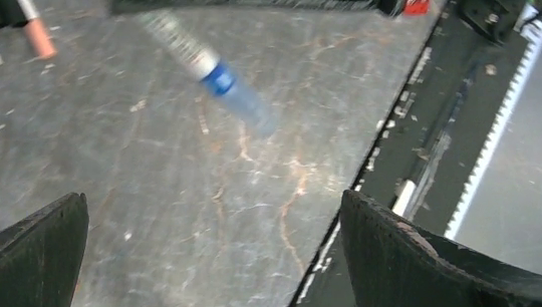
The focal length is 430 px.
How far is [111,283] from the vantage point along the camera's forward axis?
343mm

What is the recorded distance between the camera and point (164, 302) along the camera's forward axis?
360 mm

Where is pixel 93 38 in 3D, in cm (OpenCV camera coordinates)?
(-14.6, -9.5, 34.0)

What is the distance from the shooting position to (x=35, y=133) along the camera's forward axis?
0.321m

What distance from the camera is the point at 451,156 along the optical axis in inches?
18.83

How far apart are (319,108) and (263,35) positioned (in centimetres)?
8.7

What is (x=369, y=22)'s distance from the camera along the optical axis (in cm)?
44.6

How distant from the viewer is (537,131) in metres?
0.529

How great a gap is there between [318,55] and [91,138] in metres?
0.223

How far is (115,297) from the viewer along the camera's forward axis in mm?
344

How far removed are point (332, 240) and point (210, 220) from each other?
0.404 ft

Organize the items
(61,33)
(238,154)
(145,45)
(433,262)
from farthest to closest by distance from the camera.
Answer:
(238,154), (145,45), (61,33), (433,262)

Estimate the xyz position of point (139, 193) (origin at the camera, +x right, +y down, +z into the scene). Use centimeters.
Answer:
(-11.1, 3.3, 35.3)

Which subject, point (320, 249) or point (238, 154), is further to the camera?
point (320, 249)

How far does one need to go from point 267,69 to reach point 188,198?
13.8cm

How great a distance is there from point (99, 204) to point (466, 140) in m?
0.378

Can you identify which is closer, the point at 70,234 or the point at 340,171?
the point at 70,234

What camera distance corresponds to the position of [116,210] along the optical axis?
346mm

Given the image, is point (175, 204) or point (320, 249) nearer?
point (175, 204)

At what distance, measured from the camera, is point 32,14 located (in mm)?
313

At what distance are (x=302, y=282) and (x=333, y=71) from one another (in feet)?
0.666

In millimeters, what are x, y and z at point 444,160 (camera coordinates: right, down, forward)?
(177, 7, 475)

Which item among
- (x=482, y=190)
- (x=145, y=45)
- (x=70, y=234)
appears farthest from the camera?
(x=482, y=190)
